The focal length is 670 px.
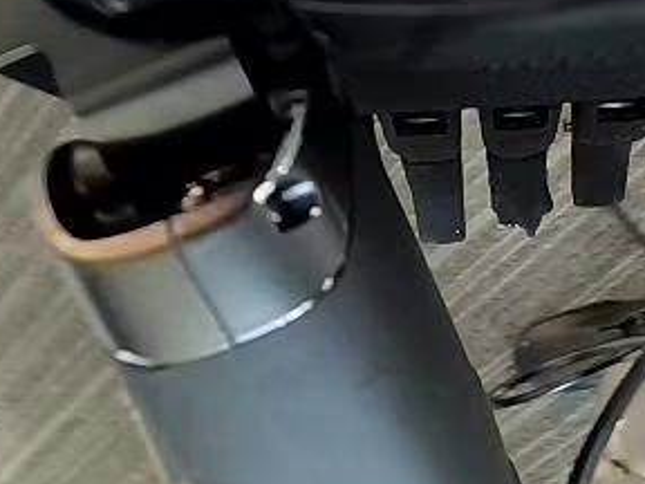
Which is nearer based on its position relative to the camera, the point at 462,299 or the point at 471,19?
the point at 471,19

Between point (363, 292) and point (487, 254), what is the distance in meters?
0.558

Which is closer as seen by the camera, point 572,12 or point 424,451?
point 572,12

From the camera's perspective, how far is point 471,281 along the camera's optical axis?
61.9cm

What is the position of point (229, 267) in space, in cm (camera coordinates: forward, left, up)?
(6.4, 0.8, -0.2)

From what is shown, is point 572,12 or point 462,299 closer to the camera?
point 572,12

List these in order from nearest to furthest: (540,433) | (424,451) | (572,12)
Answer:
(572,12)
(424,451)
(540,433)

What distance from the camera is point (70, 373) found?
0.894 metres

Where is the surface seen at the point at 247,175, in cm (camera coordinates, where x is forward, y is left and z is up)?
(6.4, 0.7, 0.6)

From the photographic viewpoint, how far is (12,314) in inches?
36.46

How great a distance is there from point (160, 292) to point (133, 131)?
1.6cm

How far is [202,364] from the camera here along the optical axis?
69 mm

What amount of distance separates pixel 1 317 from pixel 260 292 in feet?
3.154

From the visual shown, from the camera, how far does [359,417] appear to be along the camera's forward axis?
73mm

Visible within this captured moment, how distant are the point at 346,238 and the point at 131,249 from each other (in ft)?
0.065

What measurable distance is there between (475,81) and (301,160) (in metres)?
0.022

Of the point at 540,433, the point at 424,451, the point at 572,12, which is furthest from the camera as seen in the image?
the point at 540,433

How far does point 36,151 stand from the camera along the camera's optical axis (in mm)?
872

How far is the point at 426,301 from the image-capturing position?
0.079 meters

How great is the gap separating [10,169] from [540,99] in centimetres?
91.2

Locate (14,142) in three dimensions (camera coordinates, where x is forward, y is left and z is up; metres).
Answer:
(0.886, 0.361, 0.116)

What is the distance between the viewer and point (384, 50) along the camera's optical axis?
0.065 m

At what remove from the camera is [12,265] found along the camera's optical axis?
3.002 feet
